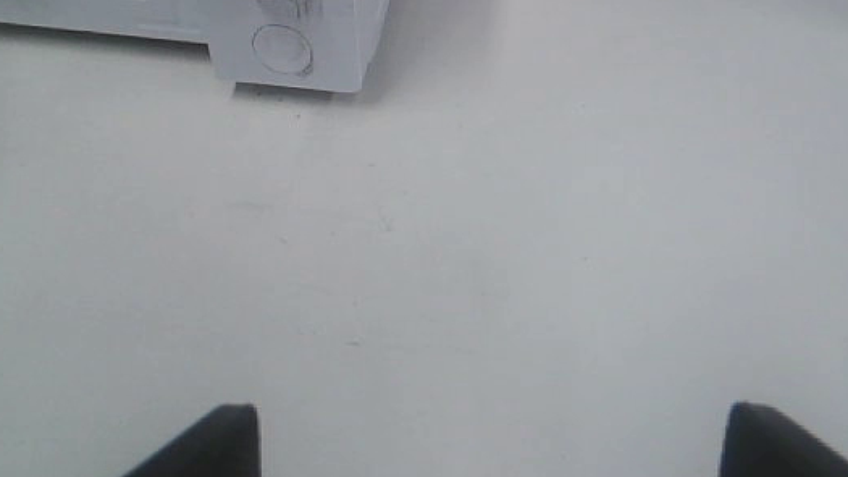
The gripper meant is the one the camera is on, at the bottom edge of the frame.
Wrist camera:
> Distance of the round button at (280, 47) from the lens? (Unit: mm) No need to be exact. Just the number.
493
> Looking at the gripper, is the round button at (280, 47) off to its left or its right?
left
> In this wrist-cam shot, should you move up or down to point straight at the round button at (280, 47)?
up
